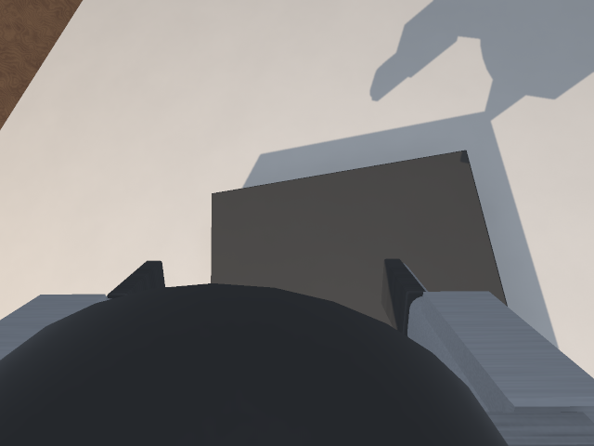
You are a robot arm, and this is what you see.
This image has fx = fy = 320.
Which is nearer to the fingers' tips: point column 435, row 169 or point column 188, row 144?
Point column 435, row 169
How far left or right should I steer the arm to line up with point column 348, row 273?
Right by 42 mm
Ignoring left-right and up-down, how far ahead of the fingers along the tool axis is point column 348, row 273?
Roughly 68 mm
